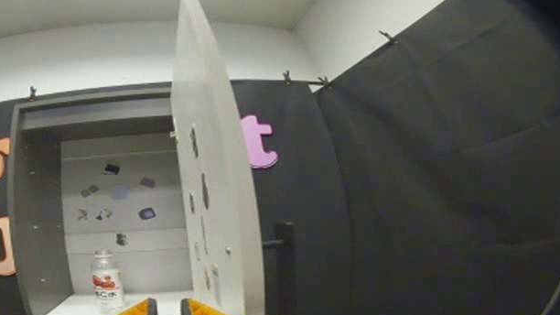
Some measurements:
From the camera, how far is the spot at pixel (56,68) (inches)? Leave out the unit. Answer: 35.4
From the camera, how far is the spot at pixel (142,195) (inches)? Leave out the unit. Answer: 31.8
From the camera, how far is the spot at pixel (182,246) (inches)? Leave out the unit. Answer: 32.4
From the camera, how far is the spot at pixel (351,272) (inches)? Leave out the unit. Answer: 43.3
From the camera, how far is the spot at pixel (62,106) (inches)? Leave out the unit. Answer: 19.7
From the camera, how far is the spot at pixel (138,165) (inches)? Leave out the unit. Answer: 32.6
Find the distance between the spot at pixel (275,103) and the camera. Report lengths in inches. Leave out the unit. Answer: 46.6
